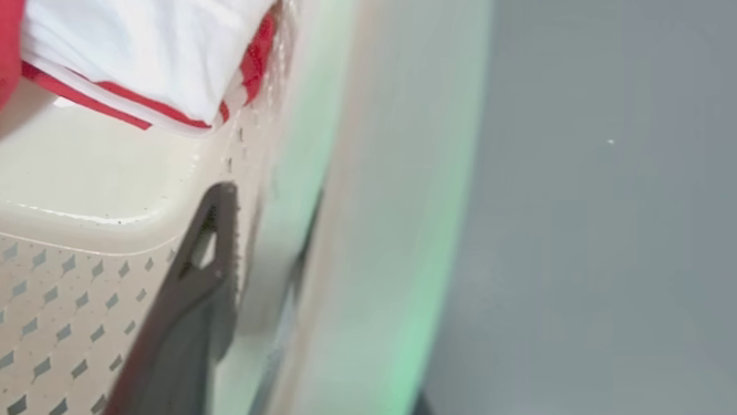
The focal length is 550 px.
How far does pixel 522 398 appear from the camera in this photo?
0.311 meters

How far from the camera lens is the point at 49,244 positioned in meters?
0.231

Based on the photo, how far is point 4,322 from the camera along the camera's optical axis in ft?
0.642

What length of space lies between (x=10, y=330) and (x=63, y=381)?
0.109 ft

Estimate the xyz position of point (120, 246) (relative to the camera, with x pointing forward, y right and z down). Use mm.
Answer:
(241, -115, 19)

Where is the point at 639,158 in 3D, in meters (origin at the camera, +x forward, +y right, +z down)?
(0.283, 0.124, -0.024)

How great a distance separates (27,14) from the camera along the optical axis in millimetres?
168

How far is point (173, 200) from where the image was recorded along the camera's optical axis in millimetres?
242

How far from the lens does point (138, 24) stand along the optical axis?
0.175m

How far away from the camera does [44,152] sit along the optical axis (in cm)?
22.4

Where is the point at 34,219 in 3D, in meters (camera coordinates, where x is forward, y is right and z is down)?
(0.231, -0.155, 0.007)

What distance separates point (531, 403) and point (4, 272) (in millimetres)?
268

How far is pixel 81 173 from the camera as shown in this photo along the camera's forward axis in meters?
0.231

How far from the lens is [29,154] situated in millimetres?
223
